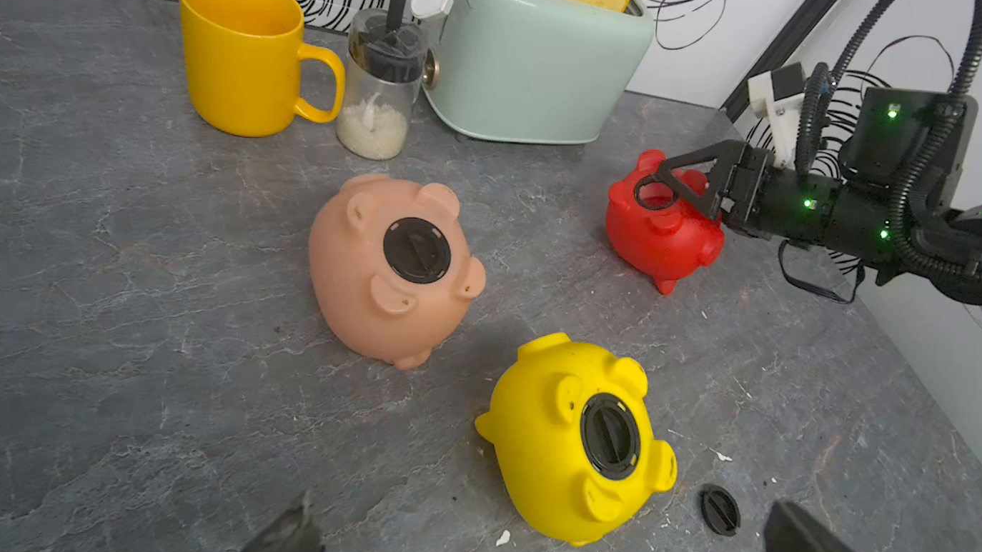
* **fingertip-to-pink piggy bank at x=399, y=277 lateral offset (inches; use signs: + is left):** 3
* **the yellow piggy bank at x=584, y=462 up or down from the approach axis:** down
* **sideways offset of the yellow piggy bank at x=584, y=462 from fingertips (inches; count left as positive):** -1
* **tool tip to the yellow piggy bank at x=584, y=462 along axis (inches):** 5
